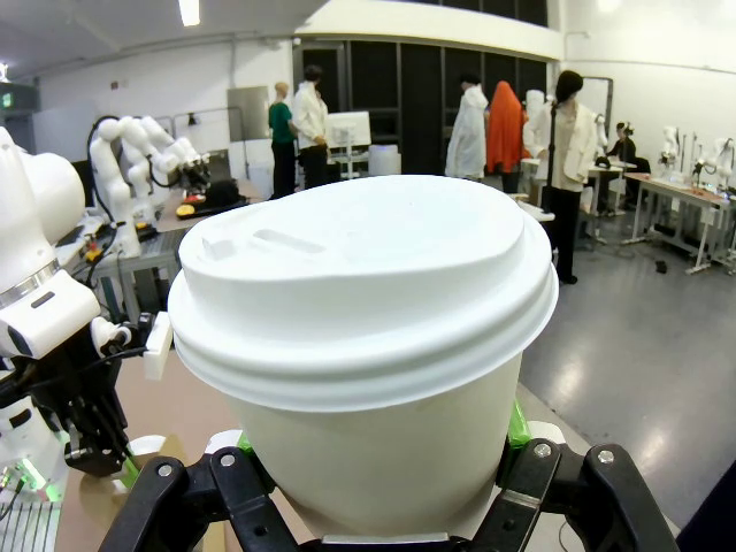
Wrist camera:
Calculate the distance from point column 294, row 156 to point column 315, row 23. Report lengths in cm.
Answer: 260.1 centimetres.
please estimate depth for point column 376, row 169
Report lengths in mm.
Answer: 4807 millimetres.
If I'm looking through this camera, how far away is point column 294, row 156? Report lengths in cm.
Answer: 466.1 centimetres.
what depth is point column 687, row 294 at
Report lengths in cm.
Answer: 300.9 centimetres.
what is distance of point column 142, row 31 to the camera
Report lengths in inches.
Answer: 157.5 inches.
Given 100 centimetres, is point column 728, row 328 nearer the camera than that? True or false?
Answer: False.
